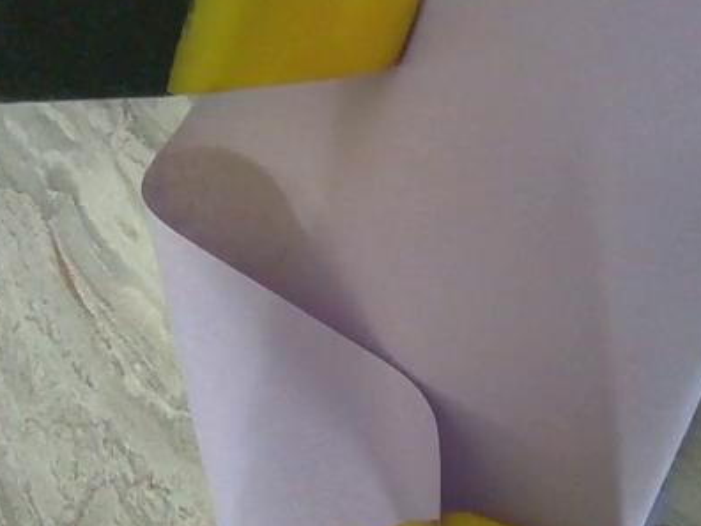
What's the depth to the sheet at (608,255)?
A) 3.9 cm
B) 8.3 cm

B

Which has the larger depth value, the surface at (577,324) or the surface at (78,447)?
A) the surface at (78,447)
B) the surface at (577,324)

A

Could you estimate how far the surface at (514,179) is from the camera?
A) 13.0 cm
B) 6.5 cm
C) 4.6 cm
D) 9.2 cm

D

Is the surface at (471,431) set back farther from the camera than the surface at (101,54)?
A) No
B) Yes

B

